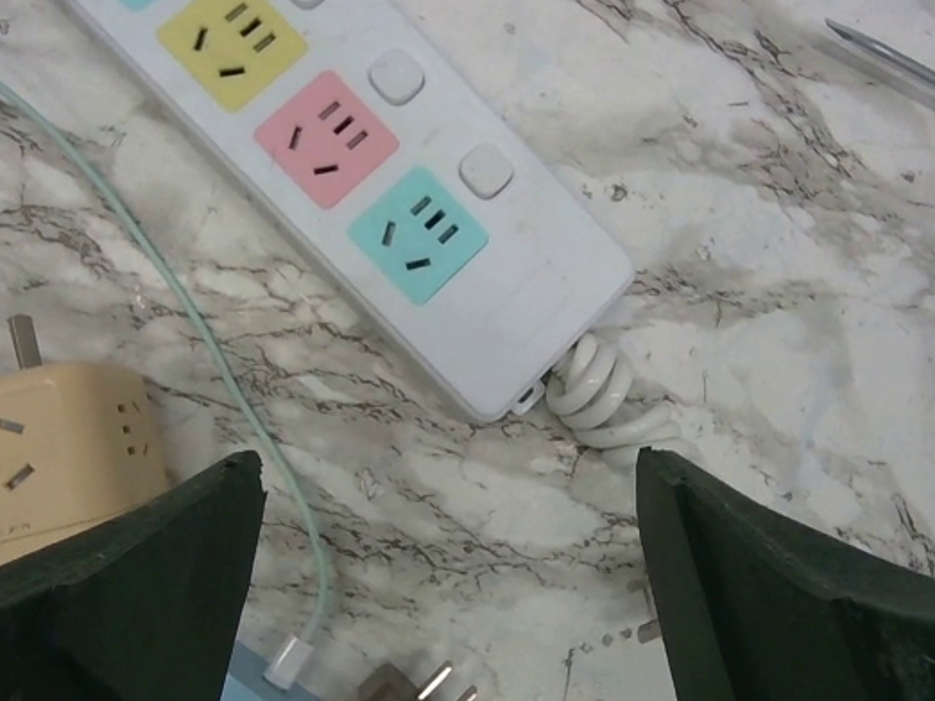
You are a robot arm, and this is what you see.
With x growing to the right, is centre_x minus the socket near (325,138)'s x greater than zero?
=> yes
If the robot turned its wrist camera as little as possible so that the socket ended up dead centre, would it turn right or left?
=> left
